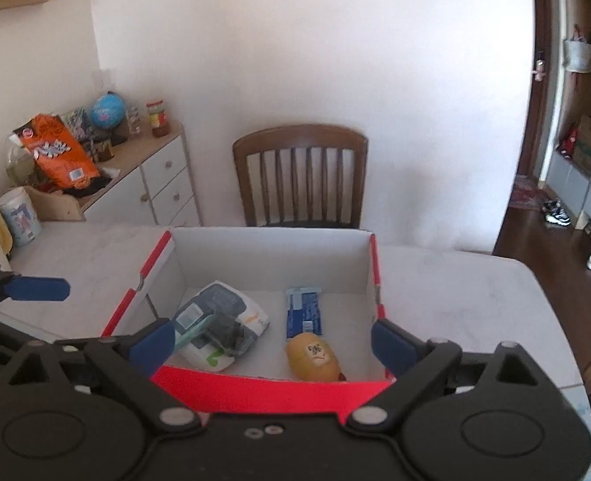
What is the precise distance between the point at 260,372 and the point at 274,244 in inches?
6.47

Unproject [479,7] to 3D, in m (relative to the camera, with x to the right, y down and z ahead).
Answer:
(0.608, -0.748, 0.726)

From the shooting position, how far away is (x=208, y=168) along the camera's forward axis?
4.109ft

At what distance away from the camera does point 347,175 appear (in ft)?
3.71

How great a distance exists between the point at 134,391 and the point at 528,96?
4.248 ft

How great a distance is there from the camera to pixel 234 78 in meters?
1.03

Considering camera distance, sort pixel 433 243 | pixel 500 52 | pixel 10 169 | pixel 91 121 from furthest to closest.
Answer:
1. pixel 433 243
2. pixel 91 121
3. pixel 500 52
4. pixel 10 169

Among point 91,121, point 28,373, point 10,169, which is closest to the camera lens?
point 28,373

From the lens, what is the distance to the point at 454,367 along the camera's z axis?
0.258 feet

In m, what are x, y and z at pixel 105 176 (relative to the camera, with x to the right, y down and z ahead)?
(-0.507, -0.175, 0.758)

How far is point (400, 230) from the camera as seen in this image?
127.6cm

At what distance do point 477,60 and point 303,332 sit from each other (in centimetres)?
102.7

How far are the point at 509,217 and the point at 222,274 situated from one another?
7.575ft

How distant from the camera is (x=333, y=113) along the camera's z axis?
1056 millimetres

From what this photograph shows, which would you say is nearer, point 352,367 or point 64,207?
point 352,367

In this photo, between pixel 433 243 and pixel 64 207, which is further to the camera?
pixel 433 243

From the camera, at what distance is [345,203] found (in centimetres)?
118.8

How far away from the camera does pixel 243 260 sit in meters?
0.45

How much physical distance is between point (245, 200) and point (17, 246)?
2.524ft

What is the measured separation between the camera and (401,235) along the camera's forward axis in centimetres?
128.9

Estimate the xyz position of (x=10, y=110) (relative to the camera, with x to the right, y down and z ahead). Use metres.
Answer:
(-0.872, -0.412, 0.661)

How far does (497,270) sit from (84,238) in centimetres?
83.4

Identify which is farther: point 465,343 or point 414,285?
point 414,285
